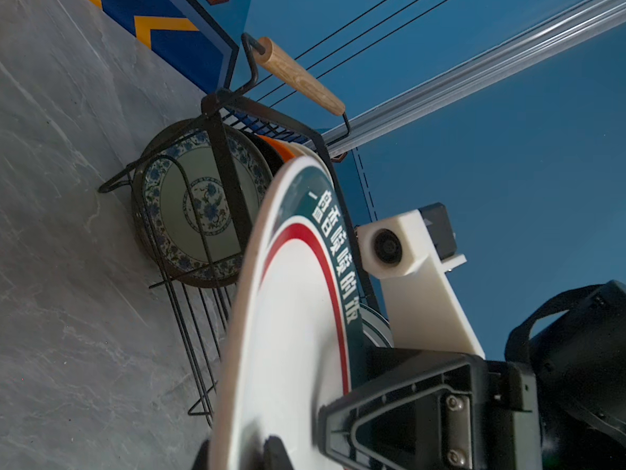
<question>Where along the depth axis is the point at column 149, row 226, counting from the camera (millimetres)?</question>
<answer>342mm</answer>
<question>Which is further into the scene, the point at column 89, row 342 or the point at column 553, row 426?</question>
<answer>the point at column 89, row 342</answer>
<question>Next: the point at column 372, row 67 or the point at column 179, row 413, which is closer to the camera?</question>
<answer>the point at column 179, row 413</answer>
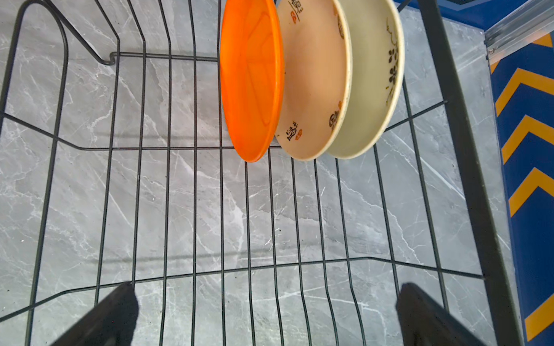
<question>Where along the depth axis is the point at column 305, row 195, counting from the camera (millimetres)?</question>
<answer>309mm</answer>
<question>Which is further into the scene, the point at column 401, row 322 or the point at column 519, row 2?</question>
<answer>the point at column 519, row 2</answer>
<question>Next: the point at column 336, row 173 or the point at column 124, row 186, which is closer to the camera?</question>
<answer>the point at column 124, row 186</answer>
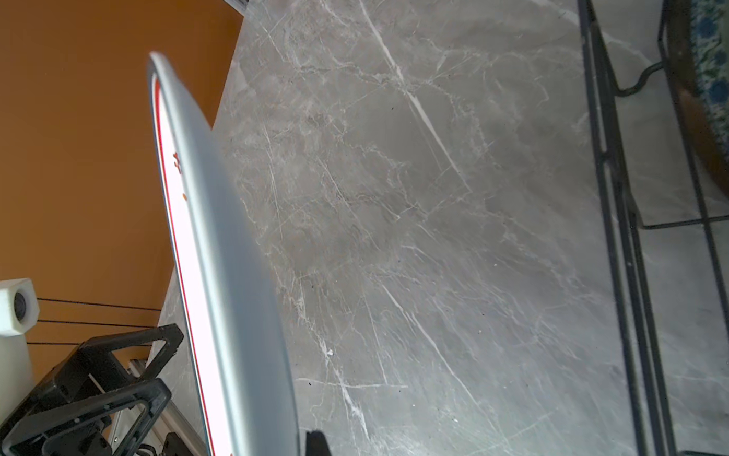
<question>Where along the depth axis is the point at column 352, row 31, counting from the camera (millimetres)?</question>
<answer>476mm</answer>
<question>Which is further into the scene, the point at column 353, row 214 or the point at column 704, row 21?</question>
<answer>the point at column 353, row 214</answer>
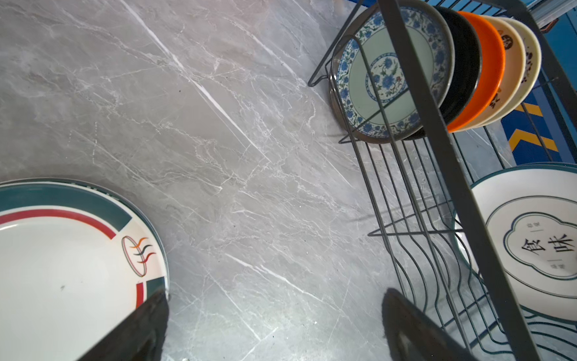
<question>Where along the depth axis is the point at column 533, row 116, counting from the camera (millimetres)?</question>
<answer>566mm</answer>
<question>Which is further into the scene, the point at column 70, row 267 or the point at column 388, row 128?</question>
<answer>the point at column 388, row 128</answer>
